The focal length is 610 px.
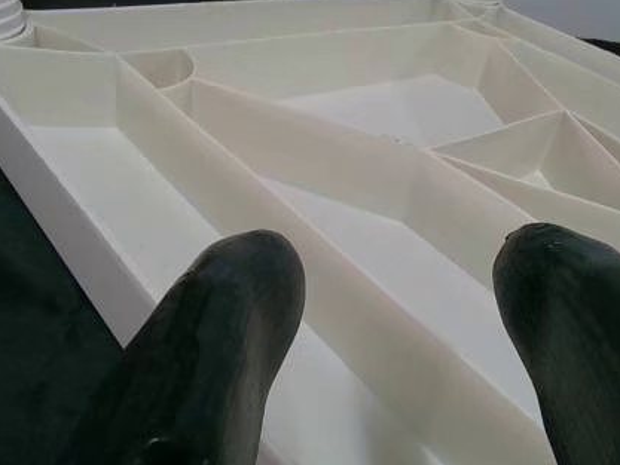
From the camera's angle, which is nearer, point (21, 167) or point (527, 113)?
point (21, 167)

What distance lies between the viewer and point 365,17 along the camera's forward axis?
0.364 m

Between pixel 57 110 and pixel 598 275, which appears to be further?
pixel 57 110

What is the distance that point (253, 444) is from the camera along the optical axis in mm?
74

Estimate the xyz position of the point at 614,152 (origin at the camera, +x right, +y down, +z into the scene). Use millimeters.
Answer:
(136, -36, 262)

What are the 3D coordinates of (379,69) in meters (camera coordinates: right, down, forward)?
(0.041, -0.096, 0.353)

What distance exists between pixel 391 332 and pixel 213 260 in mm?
78

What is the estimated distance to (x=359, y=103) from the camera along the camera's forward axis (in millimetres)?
320

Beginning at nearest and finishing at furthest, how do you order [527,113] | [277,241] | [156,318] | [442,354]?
[156,318] < [277,241] < [442,354] < [527,113]

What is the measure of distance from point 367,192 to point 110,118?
10.8 centimetres

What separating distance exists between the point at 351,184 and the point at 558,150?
0.367ft

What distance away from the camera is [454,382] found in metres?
0.137

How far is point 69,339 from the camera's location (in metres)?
0.165

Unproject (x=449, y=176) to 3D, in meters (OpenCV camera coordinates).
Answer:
(0.048, -0.019, 0.205)

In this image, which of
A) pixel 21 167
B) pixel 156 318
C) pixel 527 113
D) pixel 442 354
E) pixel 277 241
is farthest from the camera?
pixel 527 113

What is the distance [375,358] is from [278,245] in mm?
65

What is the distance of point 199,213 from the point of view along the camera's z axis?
0.210 meters

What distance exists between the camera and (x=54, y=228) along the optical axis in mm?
185

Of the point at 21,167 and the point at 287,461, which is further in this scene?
the point at 21,167

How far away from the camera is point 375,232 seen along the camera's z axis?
21.7 centimetres

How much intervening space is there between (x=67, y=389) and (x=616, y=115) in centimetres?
27.4

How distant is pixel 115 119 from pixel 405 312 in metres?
0.152

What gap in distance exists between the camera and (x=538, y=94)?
299 millimetres
